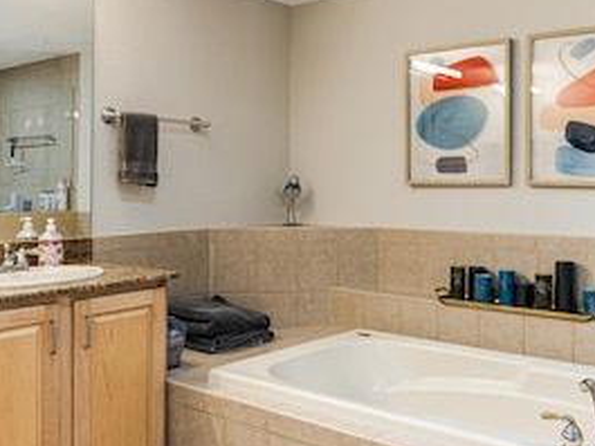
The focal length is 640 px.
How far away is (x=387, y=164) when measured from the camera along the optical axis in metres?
3.60

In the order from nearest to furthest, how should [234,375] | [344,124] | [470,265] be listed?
[234,375], [470,265], [344,124]

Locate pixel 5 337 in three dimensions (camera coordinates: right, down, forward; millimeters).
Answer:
(-938, 363, 2224)

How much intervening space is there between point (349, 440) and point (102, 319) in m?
1.02

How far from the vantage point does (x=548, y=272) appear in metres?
2.97

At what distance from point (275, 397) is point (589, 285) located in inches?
58.8

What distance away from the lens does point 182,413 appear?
2.68 metres

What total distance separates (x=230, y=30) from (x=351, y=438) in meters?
2.43

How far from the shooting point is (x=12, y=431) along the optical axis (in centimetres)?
226

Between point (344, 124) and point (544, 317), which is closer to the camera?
point (544, 317)

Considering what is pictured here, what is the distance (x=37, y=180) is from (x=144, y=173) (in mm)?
478

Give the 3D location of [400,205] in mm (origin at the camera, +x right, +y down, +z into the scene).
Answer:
(587, -108, 3556)

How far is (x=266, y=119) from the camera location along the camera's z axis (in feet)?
12.8

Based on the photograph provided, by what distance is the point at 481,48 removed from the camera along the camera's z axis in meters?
3.16

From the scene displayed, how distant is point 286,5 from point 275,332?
2.02 meters

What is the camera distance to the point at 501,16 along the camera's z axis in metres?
3.10

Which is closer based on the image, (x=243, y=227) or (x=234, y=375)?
(x=234, y=375)

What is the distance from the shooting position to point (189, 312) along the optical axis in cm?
319

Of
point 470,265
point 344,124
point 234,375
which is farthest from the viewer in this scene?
point 344,124

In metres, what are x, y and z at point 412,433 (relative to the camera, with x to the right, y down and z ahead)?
(0.38, 0.67, 2.10)

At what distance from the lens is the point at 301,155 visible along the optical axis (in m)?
4.00

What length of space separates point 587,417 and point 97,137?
8.06ft

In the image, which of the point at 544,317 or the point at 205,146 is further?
the point at 205,146
